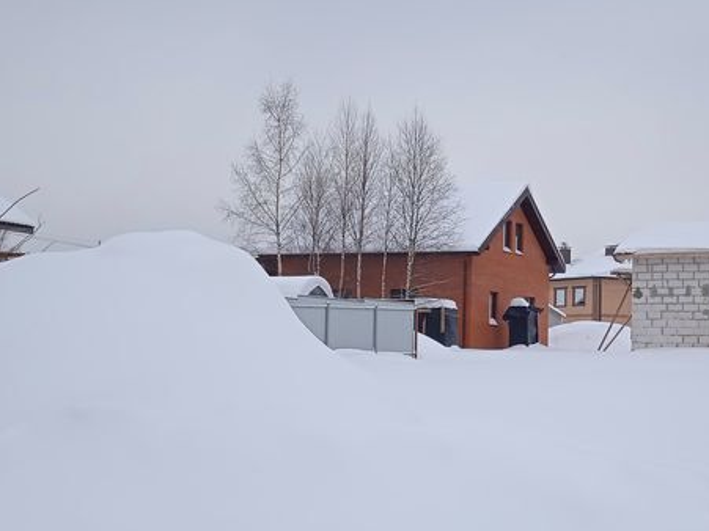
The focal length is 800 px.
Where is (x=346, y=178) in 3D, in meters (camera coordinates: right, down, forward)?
(-0.21, -3.19, 29.67)

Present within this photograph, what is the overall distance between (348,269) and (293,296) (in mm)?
12801

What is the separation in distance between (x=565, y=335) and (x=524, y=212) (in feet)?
16.6

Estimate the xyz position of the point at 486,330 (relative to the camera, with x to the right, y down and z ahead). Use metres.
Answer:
(4.60, 2.25, 27.38)

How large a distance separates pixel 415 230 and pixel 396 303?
10.2m

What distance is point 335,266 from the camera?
3000cm

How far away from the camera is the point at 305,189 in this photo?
2930 centimetres

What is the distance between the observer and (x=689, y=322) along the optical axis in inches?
802

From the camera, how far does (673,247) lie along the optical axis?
20.5 m

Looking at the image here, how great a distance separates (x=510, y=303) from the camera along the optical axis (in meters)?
28.3

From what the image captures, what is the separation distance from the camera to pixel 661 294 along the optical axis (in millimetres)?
20930

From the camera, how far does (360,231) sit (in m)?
28.5

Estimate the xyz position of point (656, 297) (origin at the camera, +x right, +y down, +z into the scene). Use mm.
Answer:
(8221, 867, 21004)

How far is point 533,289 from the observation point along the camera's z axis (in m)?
30.5

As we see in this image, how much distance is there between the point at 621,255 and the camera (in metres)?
21.3
